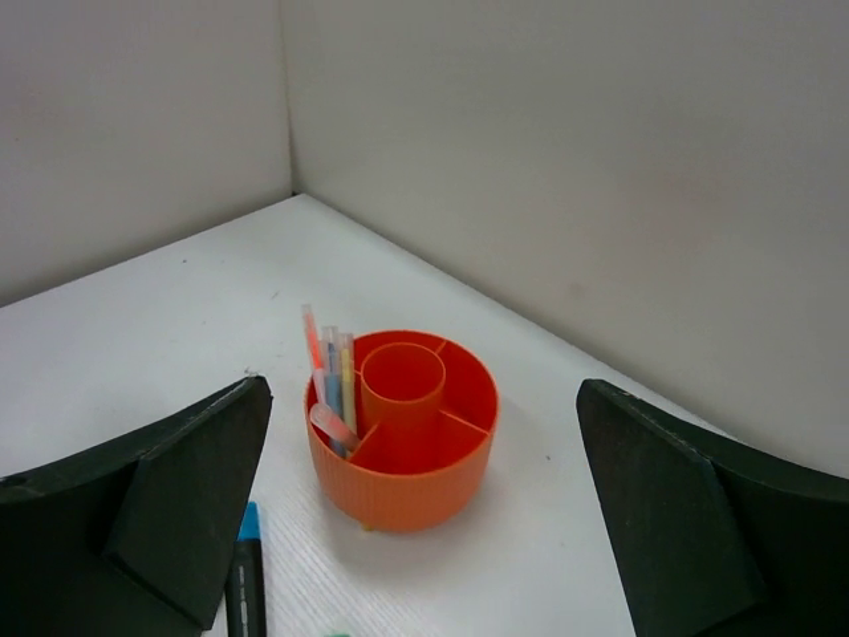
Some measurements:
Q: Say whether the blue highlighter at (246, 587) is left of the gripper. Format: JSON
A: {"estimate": true}
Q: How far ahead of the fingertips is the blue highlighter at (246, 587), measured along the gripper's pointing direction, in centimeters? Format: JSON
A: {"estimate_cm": 1.2}
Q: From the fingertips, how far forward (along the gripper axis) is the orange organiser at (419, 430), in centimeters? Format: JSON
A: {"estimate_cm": 10.6}
